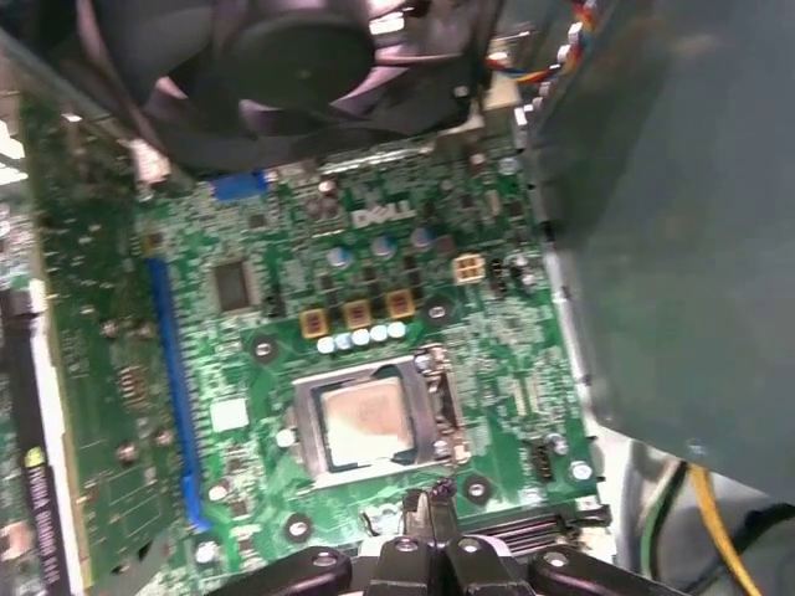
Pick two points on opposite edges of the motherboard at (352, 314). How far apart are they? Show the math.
Real size: about 18.0 cm
Edges: (53, 352), (552, 290)
Apparent size = sqrt((552 - 53)^2 + (352 - 290)^2) = 503 px
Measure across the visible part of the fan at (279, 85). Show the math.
Real size: about 9.4 cm
Edges: (122, 85), (480, 85)
Apparent size = 480 - 122 = 358 px
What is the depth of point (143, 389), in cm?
17.6
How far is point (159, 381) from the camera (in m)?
0.189
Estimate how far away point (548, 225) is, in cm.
22.1
